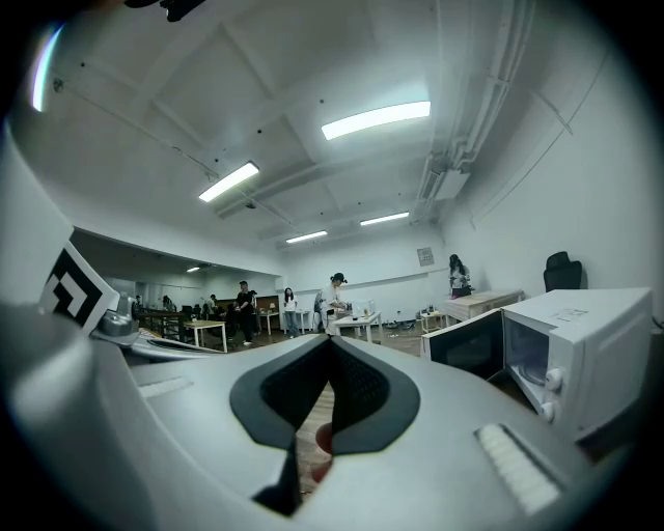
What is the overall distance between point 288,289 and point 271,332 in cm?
198.8

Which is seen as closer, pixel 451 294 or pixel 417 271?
pixel 451 294

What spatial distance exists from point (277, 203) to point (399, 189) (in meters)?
2.974

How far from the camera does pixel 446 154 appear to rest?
6.821 ft

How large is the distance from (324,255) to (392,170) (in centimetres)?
342.0

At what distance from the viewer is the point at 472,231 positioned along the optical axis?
2.697 meters

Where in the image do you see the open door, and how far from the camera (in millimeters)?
(468, 346), 369 millimeters

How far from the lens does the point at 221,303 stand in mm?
5466

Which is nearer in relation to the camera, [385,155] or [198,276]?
[385,155]

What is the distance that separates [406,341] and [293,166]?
4110mm

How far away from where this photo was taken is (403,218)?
14.409 ft

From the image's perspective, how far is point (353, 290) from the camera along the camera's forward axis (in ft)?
16.254

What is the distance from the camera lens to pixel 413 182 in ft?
10.375

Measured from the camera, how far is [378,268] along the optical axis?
4789 mm

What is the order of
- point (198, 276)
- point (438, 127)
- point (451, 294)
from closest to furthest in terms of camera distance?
point (438, 127), point (451, 294), point (198, 276)

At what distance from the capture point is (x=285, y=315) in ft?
14.631

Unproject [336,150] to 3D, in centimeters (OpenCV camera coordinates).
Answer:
(7.1, -186.2, 240.5)

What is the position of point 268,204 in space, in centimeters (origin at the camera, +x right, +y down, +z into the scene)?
(-159.0, -133.4, 362.1)
